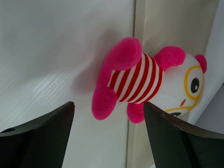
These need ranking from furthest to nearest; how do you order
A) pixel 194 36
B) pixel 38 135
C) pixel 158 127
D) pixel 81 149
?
pixel 194 36, pixel 81 149, pixel 158 127, pixel 38 135

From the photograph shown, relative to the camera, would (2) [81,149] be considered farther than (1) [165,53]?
Yes

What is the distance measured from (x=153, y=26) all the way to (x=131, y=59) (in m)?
0.108

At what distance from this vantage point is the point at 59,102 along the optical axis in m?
0.201

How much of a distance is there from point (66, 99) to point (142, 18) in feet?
0.556

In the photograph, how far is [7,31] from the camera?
14.3cm

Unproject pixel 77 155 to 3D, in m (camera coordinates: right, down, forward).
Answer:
(-0.065, 0.134, 0.258)

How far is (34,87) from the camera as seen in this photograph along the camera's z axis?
176 millimetres

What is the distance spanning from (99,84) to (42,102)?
8.2cm

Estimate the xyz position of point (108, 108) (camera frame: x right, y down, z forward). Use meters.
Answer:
(-0.005, 0.029, 0.174)

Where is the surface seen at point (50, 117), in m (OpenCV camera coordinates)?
(-0.043, 0.023, 0.096)

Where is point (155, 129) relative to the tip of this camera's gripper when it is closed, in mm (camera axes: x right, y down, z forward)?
(39, 15, -40)

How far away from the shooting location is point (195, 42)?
31.4 cm

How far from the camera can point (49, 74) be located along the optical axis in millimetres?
181

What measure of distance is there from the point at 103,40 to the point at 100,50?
0.59 inches

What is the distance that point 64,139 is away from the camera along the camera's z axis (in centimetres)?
11.7

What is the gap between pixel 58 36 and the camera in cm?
17.1

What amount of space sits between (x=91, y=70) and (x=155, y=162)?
15.0cm

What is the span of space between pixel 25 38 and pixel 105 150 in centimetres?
26.0

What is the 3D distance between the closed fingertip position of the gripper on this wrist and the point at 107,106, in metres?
0.025

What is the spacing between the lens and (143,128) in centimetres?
31.0

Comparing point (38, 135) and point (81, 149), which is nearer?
point (38, 135)

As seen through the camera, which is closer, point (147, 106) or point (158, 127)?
point (158, 127)

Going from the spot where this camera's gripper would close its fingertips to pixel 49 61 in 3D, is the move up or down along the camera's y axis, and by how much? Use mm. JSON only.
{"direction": "up", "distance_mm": 50}

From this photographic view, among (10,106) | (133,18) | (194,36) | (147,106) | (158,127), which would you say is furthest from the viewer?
(194,36)

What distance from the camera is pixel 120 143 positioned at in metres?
0.321

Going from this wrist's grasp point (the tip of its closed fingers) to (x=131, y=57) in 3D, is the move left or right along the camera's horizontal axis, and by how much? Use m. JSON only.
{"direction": "right", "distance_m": 0.025}
